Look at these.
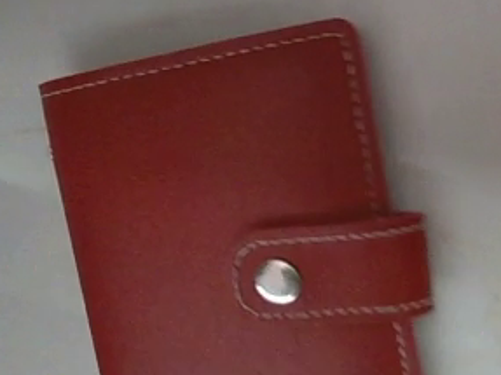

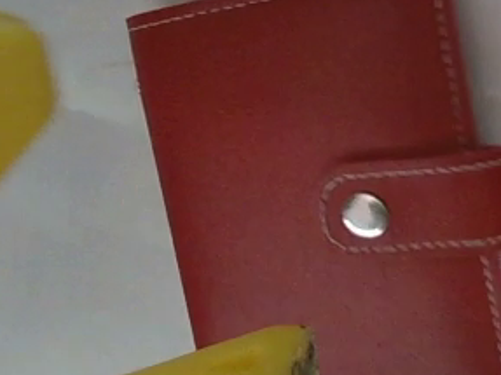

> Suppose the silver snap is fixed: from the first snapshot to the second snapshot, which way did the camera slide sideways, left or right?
Left
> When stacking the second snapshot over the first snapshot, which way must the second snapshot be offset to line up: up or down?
Down
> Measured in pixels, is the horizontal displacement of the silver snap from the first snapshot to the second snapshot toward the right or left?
Right
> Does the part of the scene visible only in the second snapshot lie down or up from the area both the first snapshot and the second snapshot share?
Down
